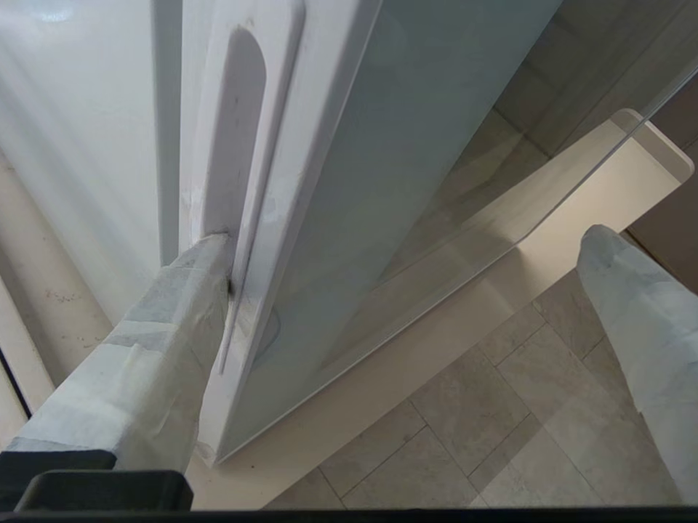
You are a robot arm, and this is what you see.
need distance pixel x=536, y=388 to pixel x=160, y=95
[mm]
About 1629 millimetres.
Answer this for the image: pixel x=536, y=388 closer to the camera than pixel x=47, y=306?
No.
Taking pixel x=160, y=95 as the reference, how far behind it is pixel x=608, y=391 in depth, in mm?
About 1496 millimetres.
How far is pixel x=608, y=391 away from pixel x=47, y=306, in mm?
About 1777 millimetres.
